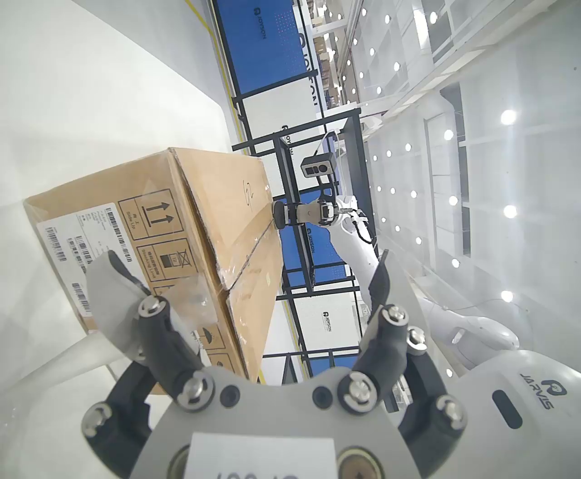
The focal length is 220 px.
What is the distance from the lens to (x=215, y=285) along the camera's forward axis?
0.184 metres

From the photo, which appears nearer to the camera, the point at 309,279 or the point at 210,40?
the point at 309,279

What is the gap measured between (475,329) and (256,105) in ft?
10.753

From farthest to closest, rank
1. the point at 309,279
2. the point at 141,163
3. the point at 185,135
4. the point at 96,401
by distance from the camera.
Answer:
the point at 309,279
the point at 185,135
the point at 96,401
the point at 141,163

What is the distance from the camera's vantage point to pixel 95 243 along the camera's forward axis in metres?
0.180

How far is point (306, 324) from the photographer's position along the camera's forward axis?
376.5 centimetres

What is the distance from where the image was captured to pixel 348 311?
11.716 ft

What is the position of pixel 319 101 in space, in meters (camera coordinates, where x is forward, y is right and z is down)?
(2.794, 0.553, -1.865)

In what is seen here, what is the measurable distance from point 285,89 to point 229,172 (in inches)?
126.45

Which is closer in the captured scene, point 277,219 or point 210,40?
point 277,219

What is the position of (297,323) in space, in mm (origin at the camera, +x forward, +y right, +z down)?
(3745, 351, 1378)

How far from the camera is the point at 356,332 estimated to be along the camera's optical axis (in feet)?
12.066

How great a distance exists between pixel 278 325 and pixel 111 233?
3189 millimetres

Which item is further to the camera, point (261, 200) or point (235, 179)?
point (261, 200)

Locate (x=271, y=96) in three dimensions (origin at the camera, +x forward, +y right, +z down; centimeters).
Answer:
(284.6, -8.6, -196.6)

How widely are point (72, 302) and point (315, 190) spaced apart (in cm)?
310.8

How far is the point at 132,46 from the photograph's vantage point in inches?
13.64

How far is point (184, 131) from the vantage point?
477 mm

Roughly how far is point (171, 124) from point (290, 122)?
288.7cm

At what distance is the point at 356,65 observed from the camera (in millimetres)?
4935

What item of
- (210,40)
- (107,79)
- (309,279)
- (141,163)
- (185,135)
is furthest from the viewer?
(210,40)

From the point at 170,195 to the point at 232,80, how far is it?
11.419 feet

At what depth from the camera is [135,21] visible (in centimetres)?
125.7
